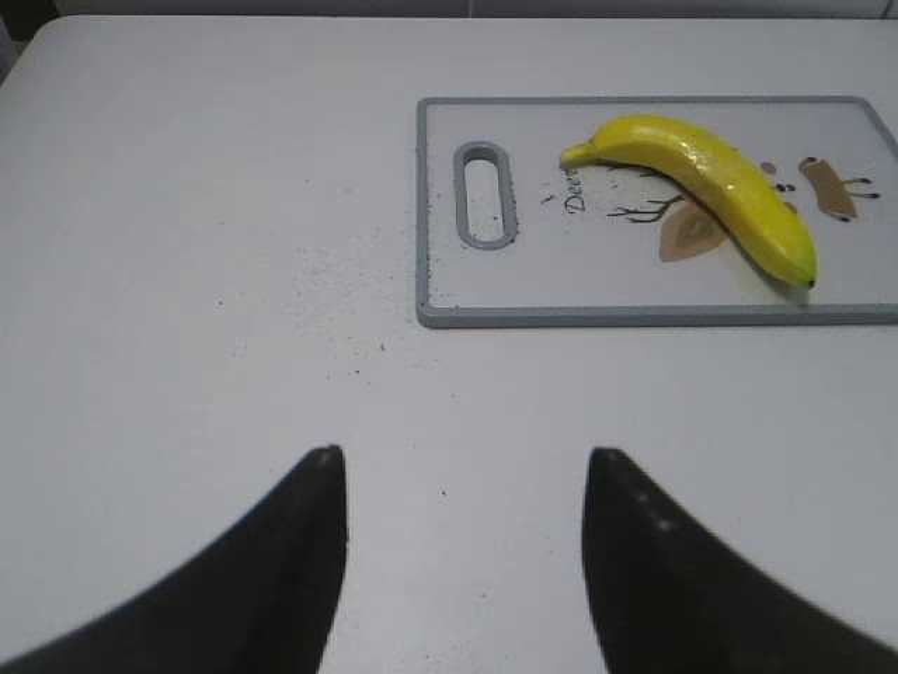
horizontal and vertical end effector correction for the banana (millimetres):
right 149 / up 15
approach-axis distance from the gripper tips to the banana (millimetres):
386
